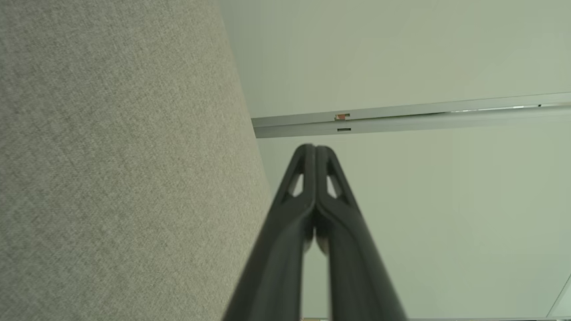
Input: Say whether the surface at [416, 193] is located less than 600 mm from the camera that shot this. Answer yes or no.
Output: No.
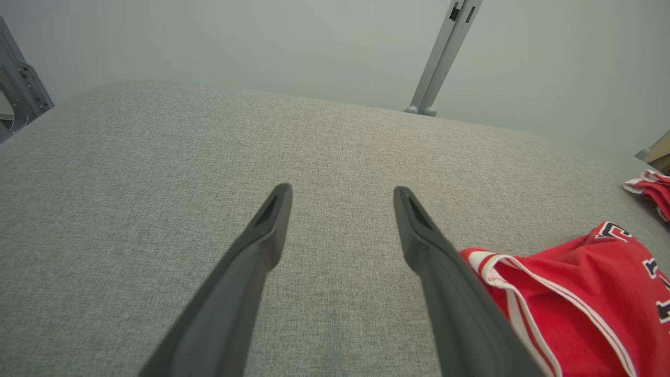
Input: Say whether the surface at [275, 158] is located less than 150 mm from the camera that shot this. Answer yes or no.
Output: No.
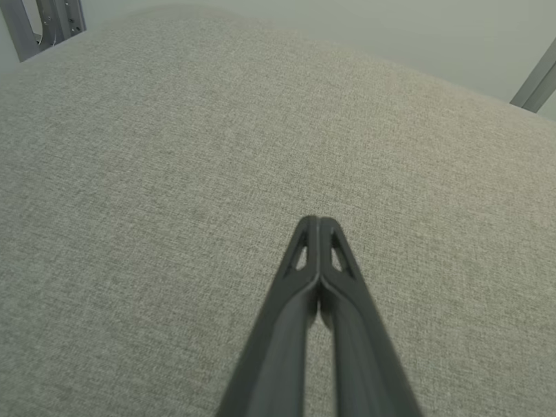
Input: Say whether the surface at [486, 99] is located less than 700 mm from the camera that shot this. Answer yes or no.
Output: Yes.
